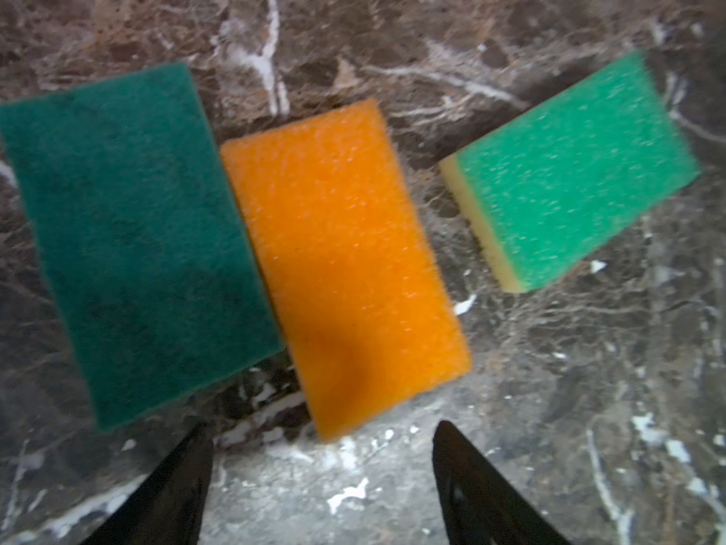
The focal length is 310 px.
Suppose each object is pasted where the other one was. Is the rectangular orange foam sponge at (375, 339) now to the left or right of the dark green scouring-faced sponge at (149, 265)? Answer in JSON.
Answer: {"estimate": "left"}
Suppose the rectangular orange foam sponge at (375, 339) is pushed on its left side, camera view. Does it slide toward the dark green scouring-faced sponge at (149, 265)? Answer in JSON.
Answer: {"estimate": "no"}
